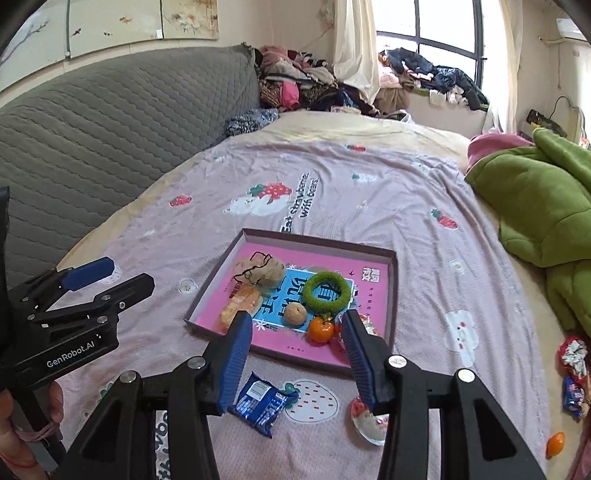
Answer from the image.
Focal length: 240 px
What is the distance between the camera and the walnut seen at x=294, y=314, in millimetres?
Approx. 328 mm.
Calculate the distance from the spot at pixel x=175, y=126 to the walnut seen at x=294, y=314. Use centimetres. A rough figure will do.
Approx. 100 cm.
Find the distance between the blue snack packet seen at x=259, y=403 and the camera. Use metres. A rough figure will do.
Approx. 0.23 m.
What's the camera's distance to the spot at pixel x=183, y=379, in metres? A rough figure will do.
Approx. 0.07 m.
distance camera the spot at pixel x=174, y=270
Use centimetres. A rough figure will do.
Approx. 43 cm.
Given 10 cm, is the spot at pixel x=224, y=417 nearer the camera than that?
No.
